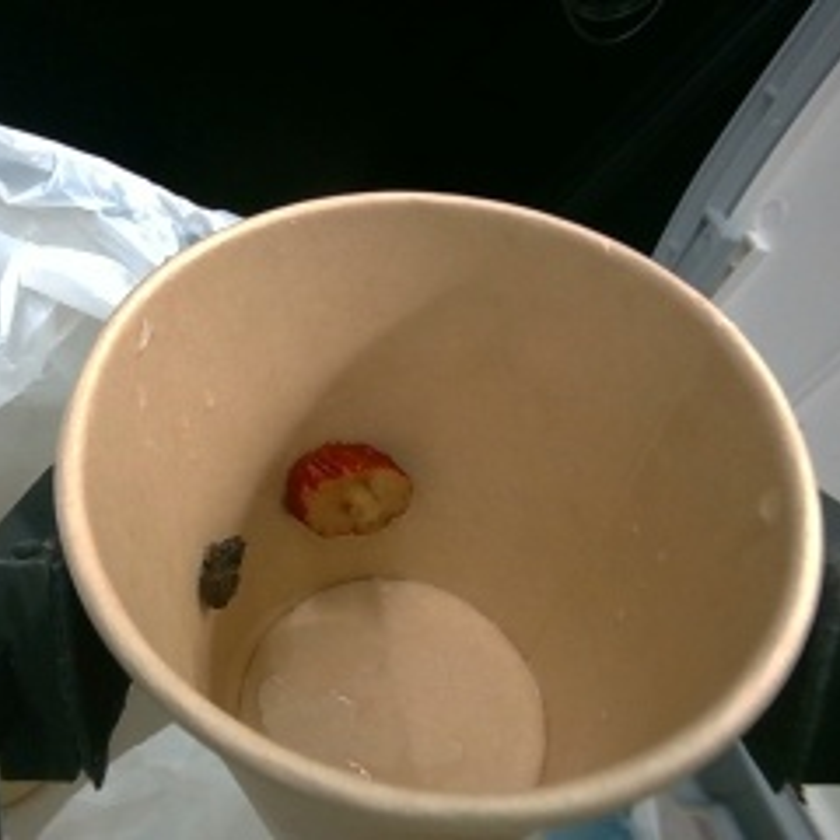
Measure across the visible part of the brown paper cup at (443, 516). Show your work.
True size ≈ 6.8 cm
Edge pixels: (57, 516), (817, 516)
Apparent size = 817 - 57 = 760 px
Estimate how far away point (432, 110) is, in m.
1.419
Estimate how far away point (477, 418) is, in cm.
12.4
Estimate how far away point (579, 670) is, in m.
0.112
